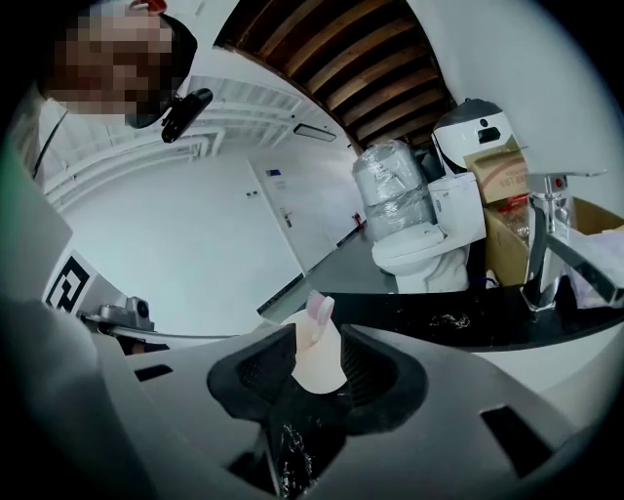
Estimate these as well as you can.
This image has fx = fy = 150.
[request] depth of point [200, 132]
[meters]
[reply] 1.2 m, roughly.
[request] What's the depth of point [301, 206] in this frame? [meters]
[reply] Close to 2.7 m.
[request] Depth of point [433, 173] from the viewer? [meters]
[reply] Roughly 1.2 m from the viewpoint.
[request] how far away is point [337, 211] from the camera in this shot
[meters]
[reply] Depth: 3.4 m.
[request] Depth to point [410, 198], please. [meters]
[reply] Approximately 1.0 m.
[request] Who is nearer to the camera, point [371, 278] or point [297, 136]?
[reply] The nearer one is point [371, 278].
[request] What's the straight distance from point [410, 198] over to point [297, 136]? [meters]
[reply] Around 3.1 m, point to point.
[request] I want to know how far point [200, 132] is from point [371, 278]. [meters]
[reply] They're about 2.6 m apart.
